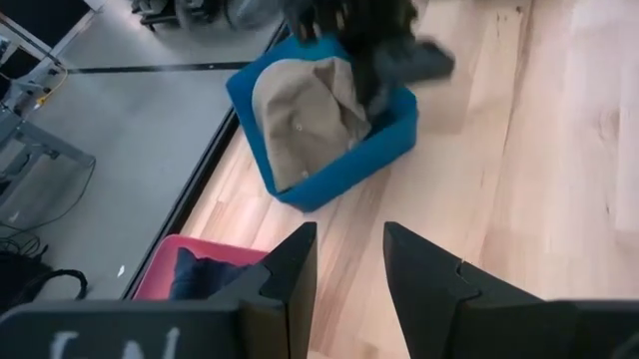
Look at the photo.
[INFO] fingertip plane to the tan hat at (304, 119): 30 cm.
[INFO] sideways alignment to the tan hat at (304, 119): Left by 3 cm.
